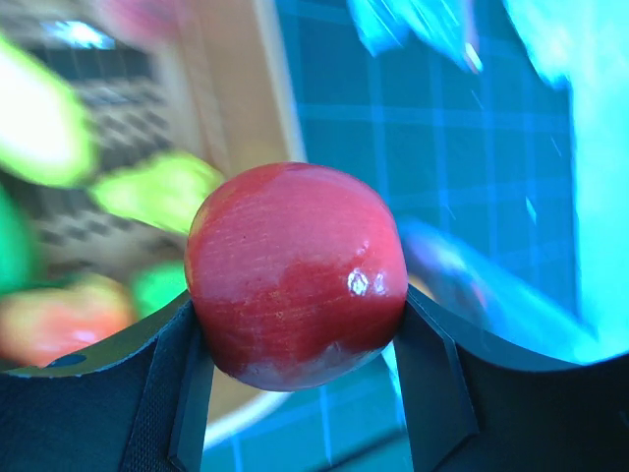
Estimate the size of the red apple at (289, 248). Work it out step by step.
Actual size: about 6.8 cm
Endpoints: (269, 165), (323, 383)
Size in pixels = sqrt((323 - 269)^2 + (383 - 165)^2) = 225 px
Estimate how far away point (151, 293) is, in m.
0.27
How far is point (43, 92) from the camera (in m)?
0.24
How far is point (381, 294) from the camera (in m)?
0.11
